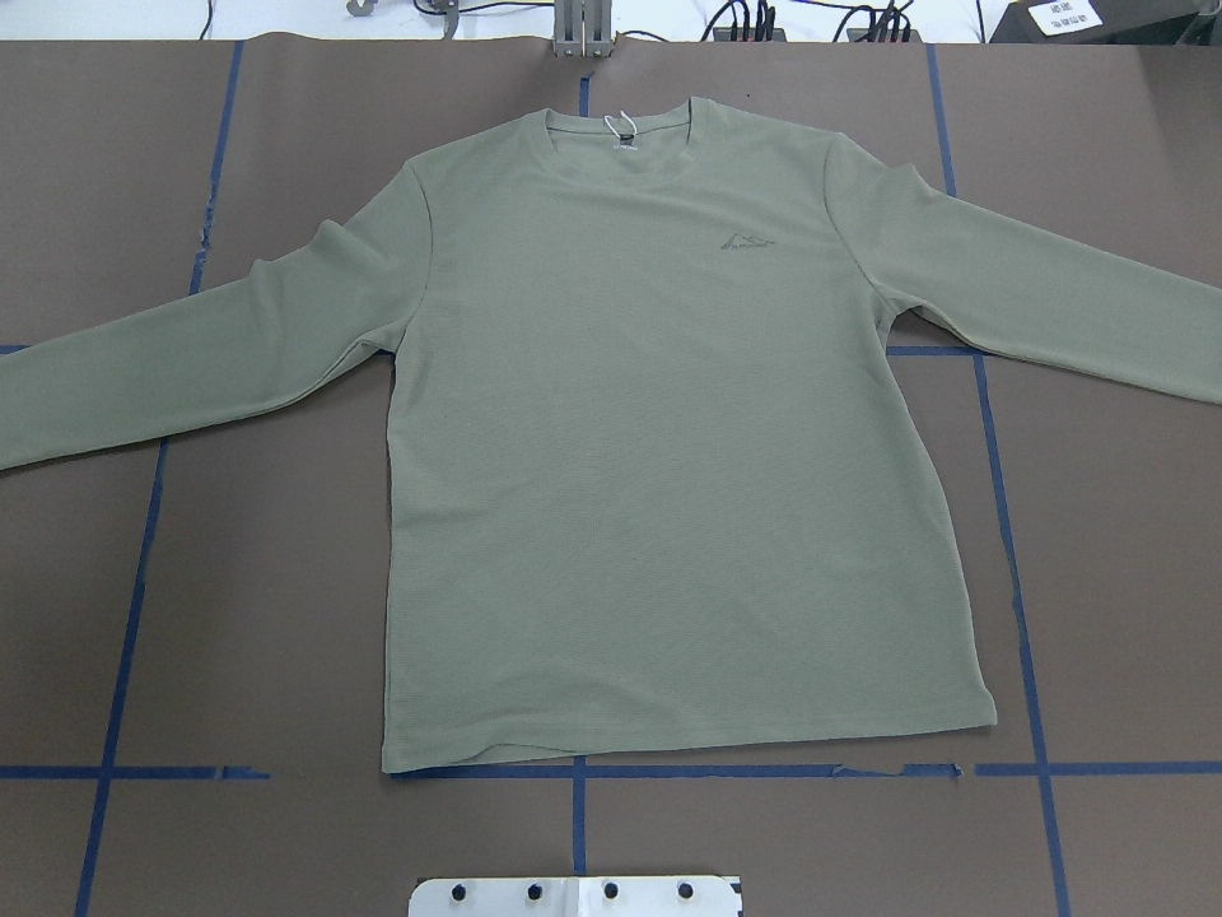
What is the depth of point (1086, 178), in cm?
98.2
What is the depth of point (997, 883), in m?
0.73
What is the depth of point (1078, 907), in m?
0.73
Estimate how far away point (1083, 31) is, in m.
1.10
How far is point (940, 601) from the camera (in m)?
0.81
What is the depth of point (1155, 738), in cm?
77.3
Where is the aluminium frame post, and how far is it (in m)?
(581, 28), 0.987 m
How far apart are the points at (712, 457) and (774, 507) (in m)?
0.08
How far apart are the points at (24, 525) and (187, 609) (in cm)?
17.9
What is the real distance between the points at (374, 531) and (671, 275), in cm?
39.8
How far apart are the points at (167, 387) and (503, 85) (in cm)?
49.7
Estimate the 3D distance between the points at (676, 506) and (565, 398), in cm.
15.4
